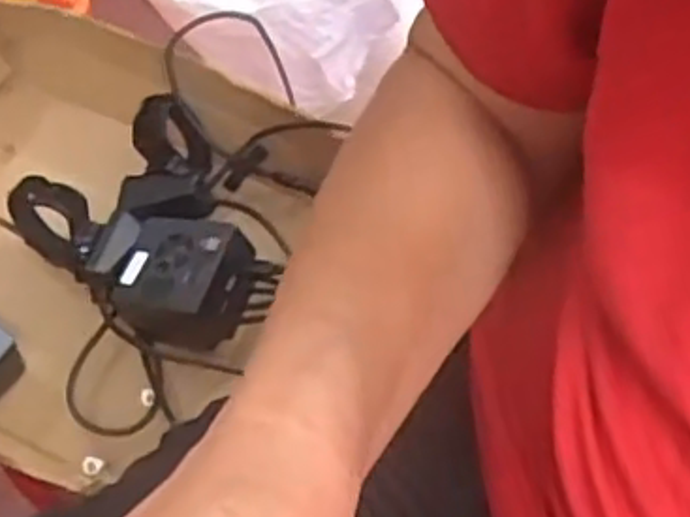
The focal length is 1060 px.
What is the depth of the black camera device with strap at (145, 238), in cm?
75.8
